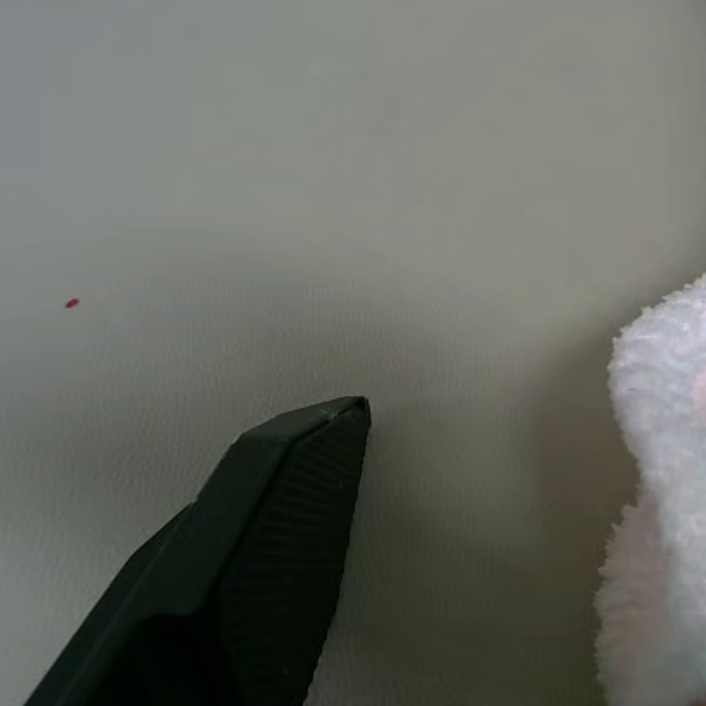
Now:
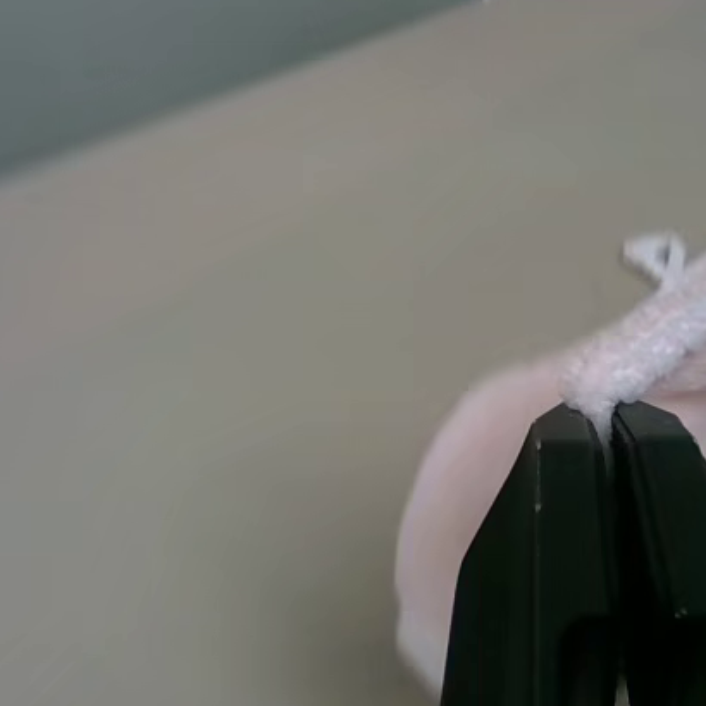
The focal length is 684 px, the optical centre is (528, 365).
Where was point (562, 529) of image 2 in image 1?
on the gripper
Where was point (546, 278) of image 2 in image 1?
out of view
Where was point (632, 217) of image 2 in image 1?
out of view
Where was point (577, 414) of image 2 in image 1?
on the gripper
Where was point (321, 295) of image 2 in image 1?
out of view
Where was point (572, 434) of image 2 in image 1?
on the gripper
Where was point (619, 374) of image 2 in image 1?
moved
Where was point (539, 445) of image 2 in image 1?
on the gripper
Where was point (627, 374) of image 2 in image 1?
moved
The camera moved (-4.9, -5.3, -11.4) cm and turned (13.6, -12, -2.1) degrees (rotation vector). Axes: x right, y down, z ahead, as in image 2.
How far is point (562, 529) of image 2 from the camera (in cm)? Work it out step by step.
Match in image 1: it moves with the camera, so can't triangulate
Depth ≈ 6.6 cm
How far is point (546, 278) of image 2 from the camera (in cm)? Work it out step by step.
Match in image 1: out of view, so can't triangulate
Depth ≈ 34.3 cm
